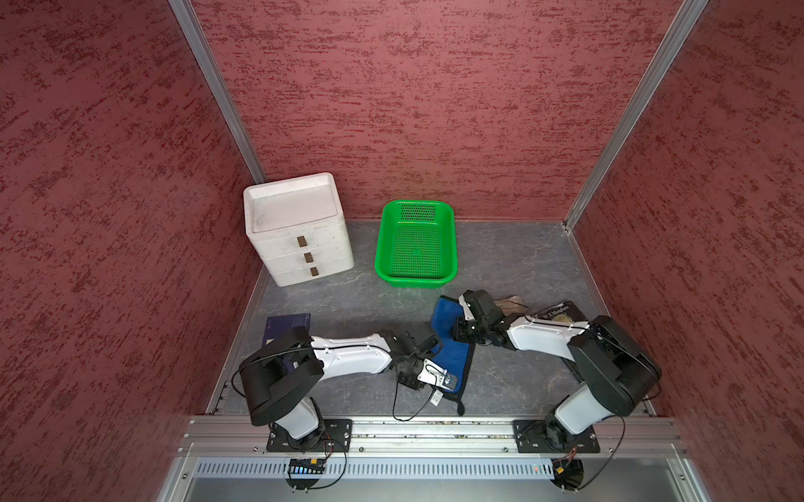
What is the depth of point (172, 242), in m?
0.71
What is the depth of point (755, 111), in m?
0.60
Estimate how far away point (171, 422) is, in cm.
71.8
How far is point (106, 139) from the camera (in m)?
0.56
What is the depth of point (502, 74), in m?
0.83
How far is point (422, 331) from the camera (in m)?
0.69
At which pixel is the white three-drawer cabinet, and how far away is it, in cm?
(297, 225), 88.0 cm
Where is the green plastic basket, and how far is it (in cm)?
(416, 241), 115.2 cm
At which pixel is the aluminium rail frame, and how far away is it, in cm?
(639, 459), 77.0 cm
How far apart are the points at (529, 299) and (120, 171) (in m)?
1.09
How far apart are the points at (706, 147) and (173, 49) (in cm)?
126.0
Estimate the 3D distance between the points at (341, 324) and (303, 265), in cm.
22.8
